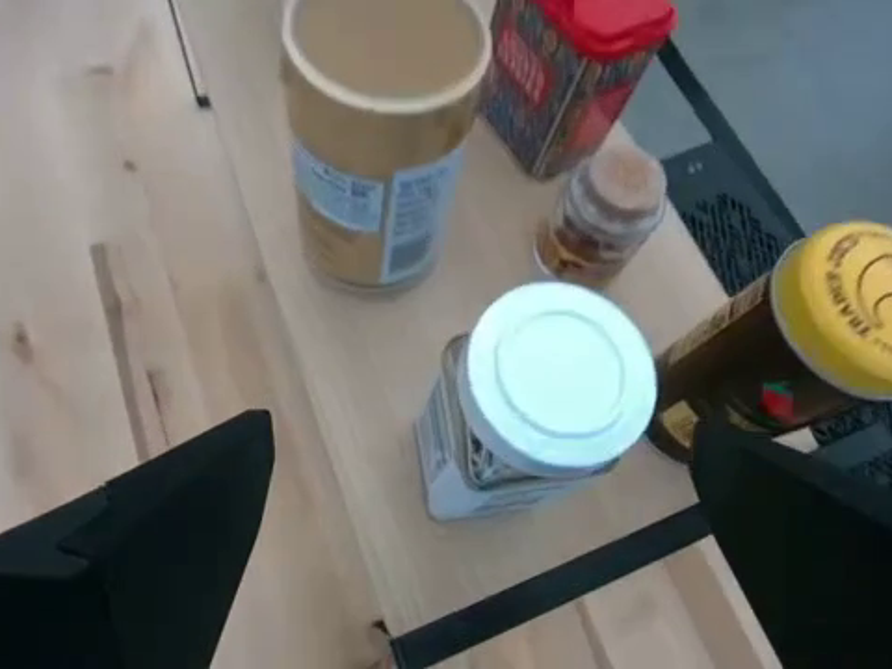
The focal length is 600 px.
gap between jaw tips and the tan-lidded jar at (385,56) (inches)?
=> That's about 4.6 in.
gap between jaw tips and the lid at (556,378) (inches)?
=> That's about 1.3 in.
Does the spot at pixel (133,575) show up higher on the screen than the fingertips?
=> No.
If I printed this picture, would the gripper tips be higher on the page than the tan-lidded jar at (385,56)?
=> No.
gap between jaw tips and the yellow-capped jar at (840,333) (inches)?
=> That's about 4.2 in.
